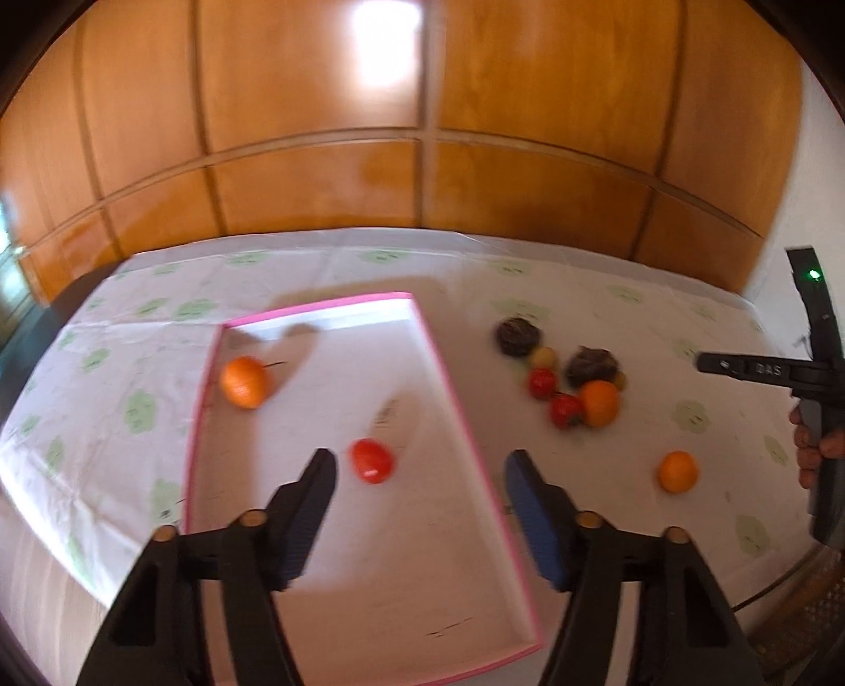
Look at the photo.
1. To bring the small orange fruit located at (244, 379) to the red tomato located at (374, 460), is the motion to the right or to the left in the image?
right
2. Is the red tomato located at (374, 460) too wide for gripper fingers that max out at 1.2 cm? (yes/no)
yes
